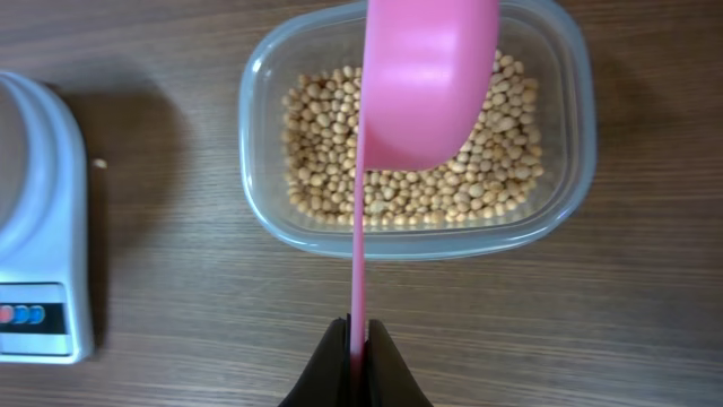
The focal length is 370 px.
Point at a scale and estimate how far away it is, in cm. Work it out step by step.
Location: (46, 331)
Edges: (46, 88), (46, 362)
Size in the image = 362 - 88 = 274 px
Actual size ~ 20.1 cm
Distance from the camera = focal length * actual size / size in the image = 370 * 20.1 / 274 = 27.1 cm
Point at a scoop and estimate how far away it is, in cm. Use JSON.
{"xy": [430, 44], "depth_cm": 10.4}
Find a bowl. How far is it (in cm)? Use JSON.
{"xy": [314, 44], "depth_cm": 18.5}
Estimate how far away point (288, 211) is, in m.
0.183
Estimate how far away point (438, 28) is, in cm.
10.2
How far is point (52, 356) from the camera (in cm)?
26.4
